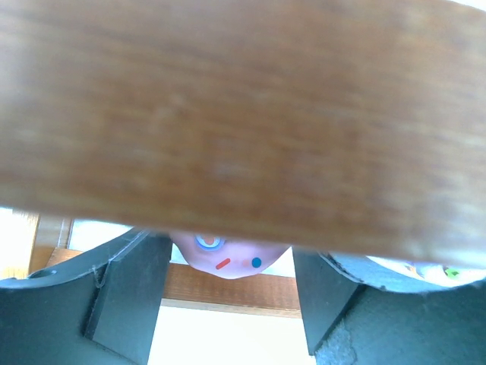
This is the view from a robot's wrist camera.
[request] What's the spacing between the jaw tips and the pink toy at [228, 261]?
[reply] 1.1 inches.
